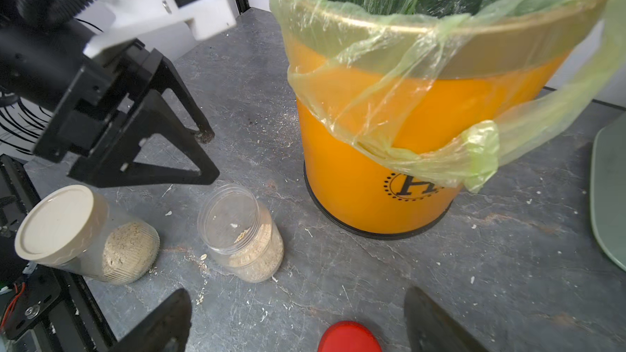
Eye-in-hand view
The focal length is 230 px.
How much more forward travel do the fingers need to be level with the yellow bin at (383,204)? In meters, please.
0.146 m
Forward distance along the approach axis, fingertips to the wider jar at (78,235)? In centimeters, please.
11.9 cm
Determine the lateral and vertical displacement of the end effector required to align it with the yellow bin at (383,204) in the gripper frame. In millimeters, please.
90 mm to the right / 60 mm down
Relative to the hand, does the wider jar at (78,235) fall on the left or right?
Left
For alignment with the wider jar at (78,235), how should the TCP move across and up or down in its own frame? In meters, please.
0.227 m to the left / 0.079 m down
